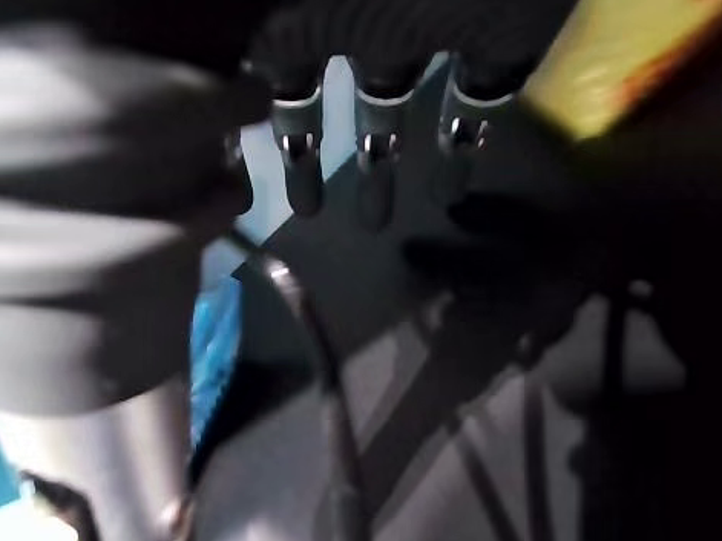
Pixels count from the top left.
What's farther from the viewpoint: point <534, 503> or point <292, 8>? point <534, 503>
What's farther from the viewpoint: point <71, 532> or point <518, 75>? point <518, 75>
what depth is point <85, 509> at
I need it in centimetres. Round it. 7
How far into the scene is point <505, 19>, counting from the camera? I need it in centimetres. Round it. 8
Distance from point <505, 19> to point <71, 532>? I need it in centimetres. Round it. 10
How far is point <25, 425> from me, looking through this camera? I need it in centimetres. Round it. 6
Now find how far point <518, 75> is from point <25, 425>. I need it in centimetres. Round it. 11
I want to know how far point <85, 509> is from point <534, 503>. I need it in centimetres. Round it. 10
